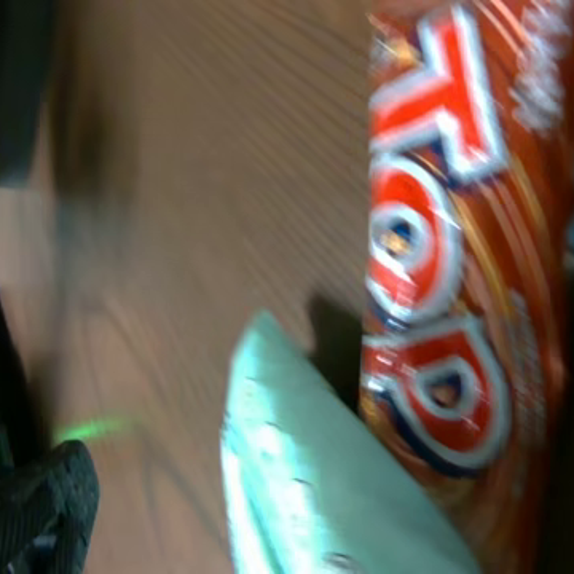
Fingertips to the crinkled red snack bag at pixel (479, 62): how far (millimetres)? Tell me briefly.
Close to 77 mm.
